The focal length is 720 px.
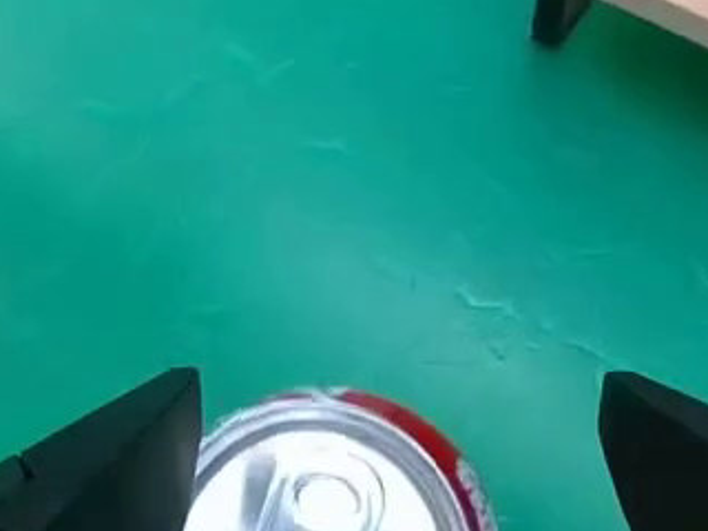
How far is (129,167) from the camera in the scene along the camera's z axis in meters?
0.299

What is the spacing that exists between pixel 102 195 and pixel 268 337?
0.096 meters

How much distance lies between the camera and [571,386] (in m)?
0.248

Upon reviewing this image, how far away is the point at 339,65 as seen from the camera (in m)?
0.306

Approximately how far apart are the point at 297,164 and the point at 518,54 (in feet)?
0.333

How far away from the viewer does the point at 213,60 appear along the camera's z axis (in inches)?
12.33

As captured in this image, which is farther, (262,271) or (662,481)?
(262,271)

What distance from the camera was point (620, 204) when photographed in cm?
27.0

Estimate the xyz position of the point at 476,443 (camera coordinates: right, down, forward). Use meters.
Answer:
(0.041, 0.060, 0.244)

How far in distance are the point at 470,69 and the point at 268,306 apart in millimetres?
127

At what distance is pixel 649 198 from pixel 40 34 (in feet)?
0.897

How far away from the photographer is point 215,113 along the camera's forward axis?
0.996 ft

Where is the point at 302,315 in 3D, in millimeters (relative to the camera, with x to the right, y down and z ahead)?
(-19, 18, 267)

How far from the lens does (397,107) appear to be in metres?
0.295

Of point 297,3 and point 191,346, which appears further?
point 297,3

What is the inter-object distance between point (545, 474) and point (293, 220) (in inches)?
5.13

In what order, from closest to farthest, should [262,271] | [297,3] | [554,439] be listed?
[554,439]
[262,271]
[297,3]

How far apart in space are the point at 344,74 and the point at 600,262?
0.423ft

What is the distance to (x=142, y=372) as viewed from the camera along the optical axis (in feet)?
0.873

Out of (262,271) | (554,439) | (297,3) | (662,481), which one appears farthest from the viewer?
(297,3)

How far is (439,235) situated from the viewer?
0.896ft

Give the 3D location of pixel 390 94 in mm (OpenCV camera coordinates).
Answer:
(15, -70, 298)
